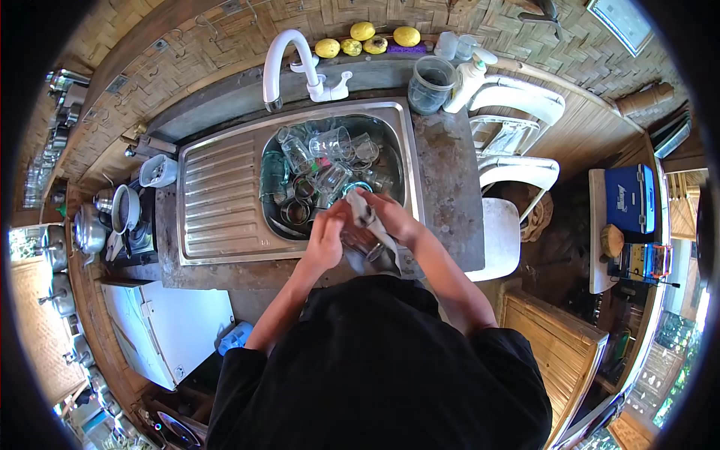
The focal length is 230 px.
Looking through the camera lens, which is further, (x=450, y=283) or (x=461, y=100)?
(x=461, y=100)

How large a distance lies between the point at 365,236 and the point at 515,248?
0.919 metres

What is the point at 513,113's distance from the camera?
0.640 metres

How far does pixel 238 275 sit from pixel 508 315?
1485mm

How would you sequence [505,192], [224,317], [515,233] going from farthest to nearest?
[224,317] → [505,192] → [515,233]

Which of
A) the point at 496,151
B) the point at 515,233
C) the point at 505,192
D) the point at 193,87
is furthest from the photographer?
the point at 505,192

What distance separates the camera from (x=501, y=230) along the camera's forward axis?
946 millimetres

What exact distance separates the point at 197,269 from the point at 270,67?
0.624m

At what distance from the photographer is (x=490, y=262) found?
963mm

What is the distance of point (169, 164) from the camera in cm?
51.1

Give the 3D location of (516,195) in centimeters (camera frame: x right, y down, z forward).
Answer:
(90.2, -23.4, 112.1)

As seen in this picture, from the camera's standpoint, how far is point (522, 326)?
3.298 feet

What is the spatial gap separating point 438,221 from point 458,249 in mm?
89

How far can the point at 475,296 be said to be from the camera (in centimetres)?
35.5

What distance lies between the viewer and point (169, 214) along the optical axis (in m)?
0.568

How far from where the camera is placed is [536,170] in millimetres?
697

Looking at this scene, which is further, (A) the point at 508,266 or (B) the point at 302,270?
(A) the point at 508,266

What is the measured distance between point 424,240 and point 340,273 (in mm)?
263

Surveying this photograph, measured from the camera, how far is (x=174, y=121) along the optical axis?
43.9 cm

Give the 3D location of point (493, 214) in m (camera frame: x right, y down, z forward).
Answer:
(0.624, -0.100, 0.971)

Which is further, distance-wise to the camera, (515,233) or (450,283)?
(515,233)

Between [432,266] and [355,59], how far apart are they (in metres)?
0.477

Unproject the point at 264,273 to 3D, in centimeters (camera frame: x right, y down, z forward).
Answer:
(-26.1, 10.0, 56.8)
